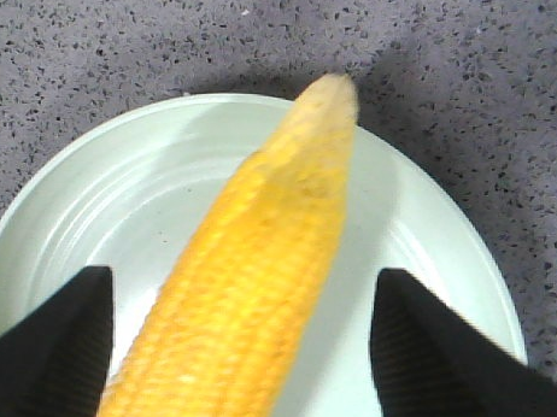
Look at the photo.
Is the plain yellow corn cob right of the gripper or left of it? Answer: Left
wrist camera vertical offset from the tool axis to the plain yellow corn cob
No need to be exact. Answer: Down: 0.04 meters
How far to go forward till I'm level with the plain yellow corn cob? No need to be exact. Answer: Around 0.02 meters
